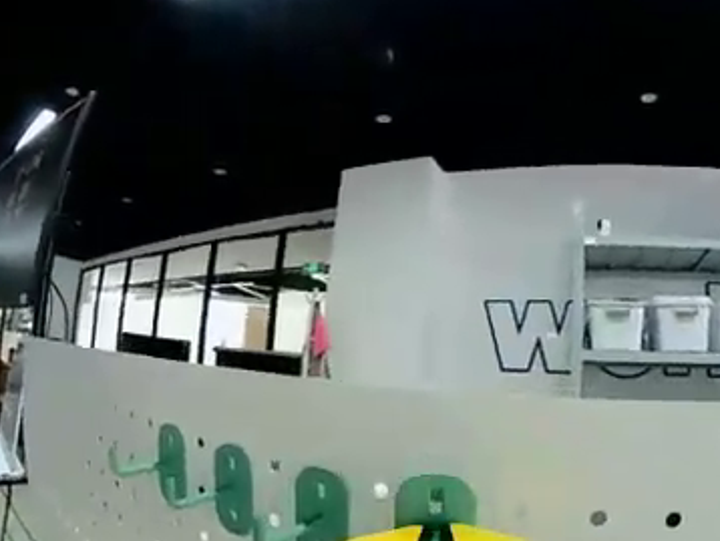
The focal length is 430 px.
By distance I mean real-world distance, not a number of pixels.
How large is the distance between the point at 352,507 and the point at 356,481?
11 millimetres

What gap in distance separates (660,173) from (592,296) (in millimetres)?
1002

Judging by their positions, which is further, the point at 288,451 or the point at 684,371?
the point at 684,371

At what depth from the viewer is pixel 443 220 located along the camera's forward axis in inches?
113.96

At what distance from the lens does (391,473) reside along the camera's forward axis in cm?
14.1

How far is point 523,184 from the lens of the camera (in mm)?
2704

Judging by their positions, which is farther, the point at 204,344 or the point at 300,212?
the point at 204,344

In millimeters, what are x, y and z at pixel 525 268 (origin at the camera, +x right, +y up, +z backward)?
(1042, 28, -2550)

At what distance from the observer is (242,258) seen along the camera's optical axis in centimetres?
449.8

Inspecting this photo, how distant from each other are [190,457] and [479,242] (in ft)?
8.911

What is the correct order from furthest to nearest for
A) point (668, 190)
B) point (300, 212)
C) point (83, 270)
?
1. point (83, 270)
2. point (300, 212)
3. point (668, 190)

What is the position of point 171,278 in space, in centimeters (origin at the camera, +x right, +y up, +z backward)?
(-236.2, -3.8, -497.1)

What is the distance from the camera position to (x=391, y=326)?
274.1cm

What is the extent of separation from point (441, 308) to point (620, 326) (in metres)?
1.249

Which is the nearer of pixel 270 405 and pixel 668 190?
pixel 270 405

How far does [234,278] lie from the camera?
448.9cm

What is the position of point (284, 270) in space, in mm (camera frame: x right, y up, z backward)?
(-744, 10, -4165)

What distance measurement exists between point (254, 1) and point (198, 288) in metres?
3.471

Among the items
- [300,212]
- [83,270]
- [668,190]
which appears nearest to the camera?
[668,190]

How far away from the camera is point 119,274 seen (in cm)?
536.3

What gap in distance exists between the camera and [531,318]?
8.037 feet

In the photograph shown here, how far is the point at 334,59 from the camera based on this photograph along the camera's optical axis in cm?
233.5

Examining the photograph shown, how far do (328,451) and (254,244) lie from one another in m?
4.451
